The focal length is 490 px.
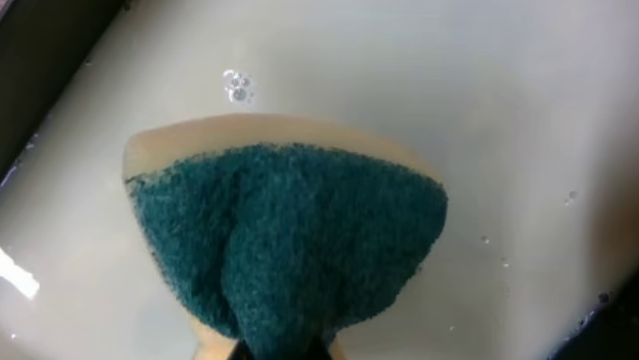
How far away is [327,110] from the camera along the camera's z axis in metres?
0.14

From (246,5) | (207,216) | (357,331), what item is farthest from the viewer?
(357,331)

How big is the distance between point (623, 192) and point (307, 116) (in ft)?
0.33

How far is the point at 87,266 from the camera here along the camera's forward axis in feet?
0.47

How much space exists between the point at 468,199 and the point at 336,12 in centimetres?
6.8

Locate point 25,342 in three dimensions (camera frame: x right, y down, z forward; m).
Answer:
(-0.092, 0.051, 0.146)

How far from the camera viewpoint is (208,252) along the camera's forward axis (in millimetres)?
85

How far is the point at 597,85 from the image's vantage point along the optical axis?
0.497ft

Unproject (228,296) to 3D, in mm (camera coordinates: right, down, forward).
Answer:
(-16, 21, 86)

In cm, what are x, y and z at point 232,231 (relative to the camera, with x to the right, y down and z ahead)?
(-1.5, 0.9, 8.6)

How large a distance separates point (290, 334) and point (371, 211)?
2.6cm

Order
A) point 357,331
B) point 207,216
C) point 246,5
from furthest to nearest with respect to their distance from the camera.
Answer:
point 357,331
point 246,5
point 207,216

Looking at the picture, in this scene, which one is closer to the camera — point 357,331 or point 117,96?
point 117,96

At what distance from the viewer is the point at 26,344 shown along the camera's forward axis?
146 millimetres

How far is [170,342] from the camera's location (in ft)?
0.50

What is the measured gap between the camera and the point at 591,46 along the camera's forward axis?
0.488 feet

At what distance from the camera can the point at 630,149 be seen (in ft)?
0.51

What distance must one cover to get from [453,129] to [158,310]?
105 mm

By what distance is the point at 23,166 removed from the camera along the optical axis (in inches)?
5.35

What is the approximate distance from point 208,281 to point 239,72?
0.07 metres

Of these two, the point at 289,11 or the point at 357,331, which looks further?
the point at 357,331

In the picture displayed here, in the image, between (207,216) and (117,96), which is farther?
(117,96)
